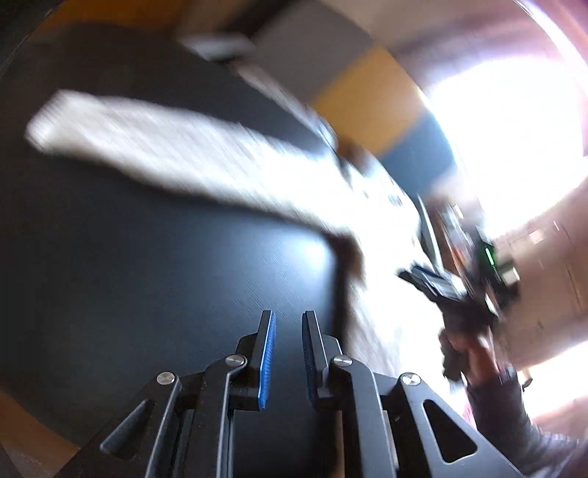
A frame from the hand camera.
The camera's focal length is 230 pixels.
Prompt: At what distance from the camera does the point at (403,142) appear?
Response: 87.7 cm

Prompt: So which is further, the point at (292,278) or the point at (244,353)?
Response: The point at (292,278)

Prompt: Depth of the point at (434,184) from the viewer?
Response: 101.2 cm

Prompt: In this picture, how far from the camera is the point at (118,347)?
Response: 9.7 cm

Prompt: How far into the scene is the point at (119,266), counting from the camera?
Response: 11.4 cm

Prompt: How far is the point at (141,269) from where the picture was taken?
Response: 12.4 cm

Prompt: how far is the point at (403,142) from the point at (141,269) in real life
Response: 113.0 cm

